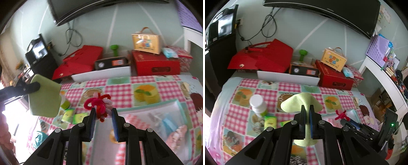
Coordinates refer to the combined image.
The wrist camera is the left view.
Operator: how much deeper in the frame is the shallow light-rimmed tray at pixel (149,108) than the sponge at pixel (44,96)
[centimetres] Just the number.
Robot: 8.3
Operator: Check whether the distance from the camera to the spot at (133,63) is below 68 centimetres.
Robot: yes
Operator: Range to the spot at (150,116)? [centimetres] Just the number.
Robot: 20.9
